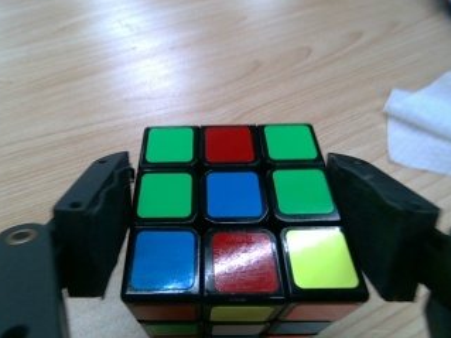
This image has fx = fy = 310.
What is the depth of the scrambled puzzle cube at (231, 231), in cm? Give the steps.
True size ≈ 5.0 cm
Endpoints: (130, 231), (342, 231)
Apparent size = 342 - 130 = 212 px
Depth = focal length * true size / apparent size = 310 * 5.0 / 212 = 7.3 cm
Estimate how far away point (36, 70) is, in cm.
22.3
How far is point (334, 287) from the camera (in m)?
0.065
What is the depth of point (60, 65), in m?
0.224
